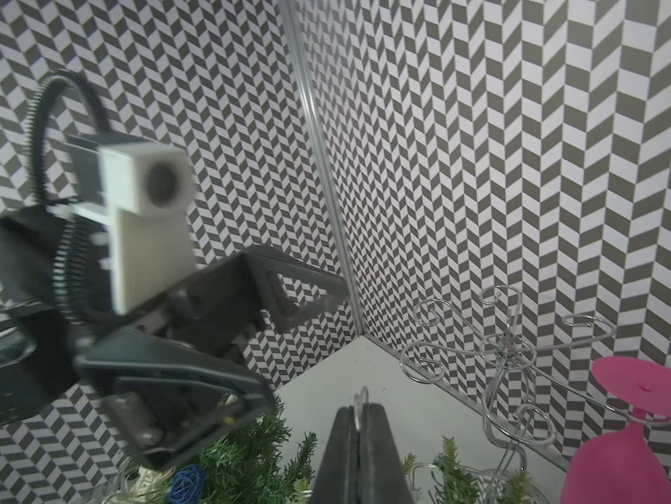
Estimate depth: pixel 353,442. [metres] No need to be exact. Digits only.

0.07

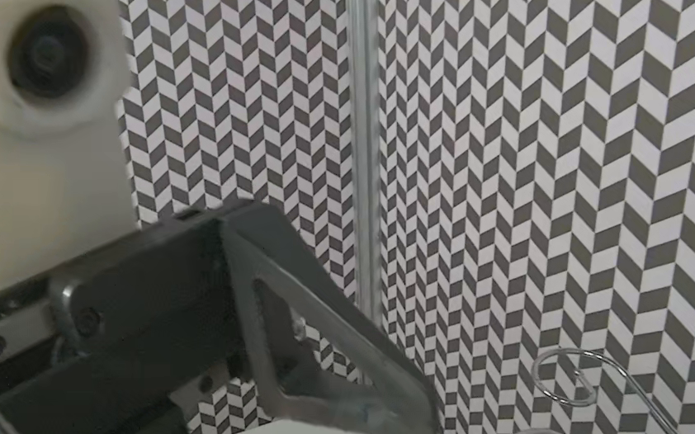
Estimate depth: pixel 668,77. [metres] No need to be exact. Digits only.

0.51

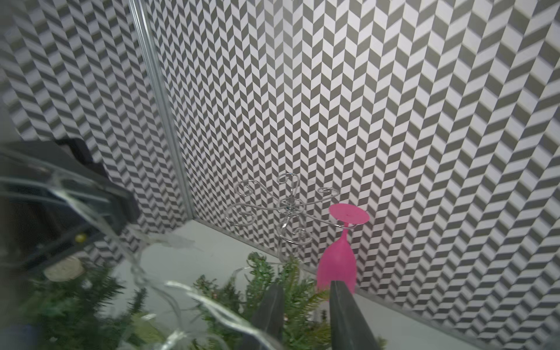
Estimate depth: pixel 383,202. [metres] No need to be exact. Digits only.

0.45

